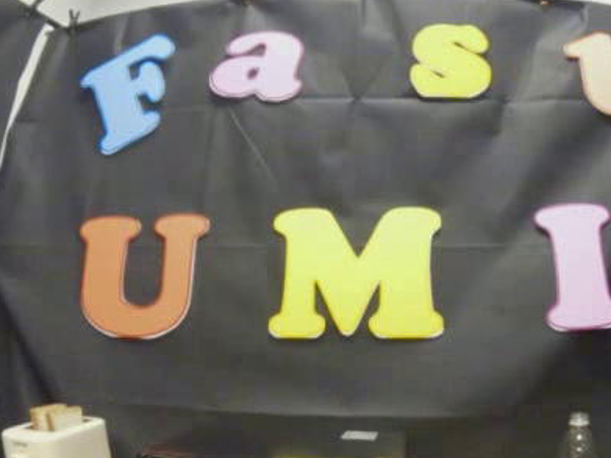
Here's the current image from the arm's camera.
The range from the camera to pixel (x=574, y=386) is 84 centimetres.
Looking through the camera, pixel (x=213, y=186) is about 112 centimetres away.
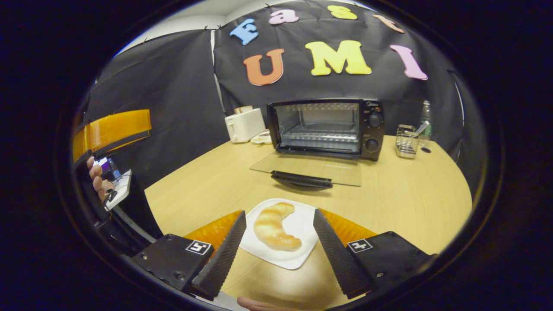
The range from the camera to the electric oven at (x=326, y=127) is 54 centimetres.
Looking through the camera, pixel (x=303, y=85) is about 69 centimetres away.
